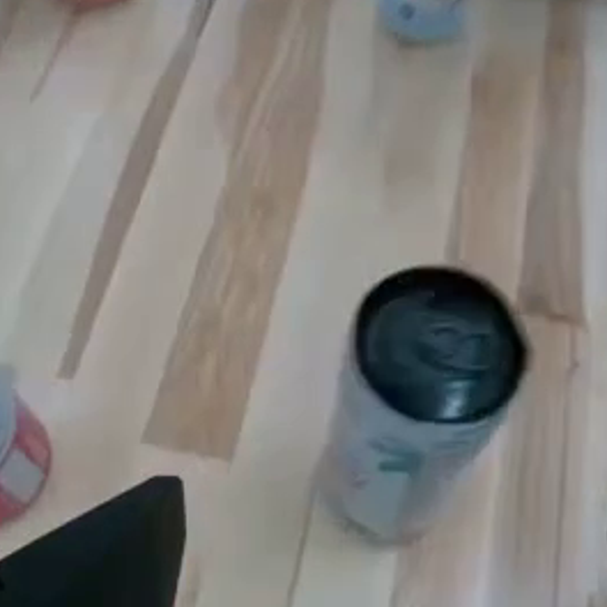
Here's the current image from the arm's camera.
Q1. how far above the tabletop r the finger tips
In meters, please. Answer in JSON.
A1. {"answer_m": 0.251}

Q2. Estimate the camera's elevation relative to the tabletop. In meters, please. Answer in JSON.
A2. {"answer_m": 0.358}

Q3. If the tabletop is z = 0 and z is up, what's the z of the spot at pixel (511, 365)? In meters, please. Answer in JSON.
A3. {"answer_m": 0.155}

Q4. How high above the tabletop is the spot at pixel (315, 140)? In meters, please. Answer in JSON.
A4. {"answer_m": 0.000}

